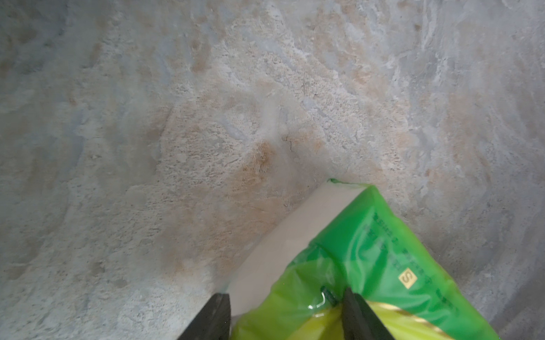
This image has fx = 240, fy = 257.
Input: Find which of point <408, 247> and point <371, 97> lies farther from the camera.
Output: point <371, 97>
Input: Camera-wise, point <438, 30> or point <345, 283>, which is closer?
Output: point <345, 283>
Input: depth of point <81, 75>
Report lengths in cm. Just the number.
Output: 11.6
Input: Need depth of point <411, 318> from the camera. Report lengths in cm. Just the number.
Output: 8.4
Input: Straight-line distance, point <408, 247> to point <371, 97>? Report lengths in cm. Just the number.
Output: 8.6
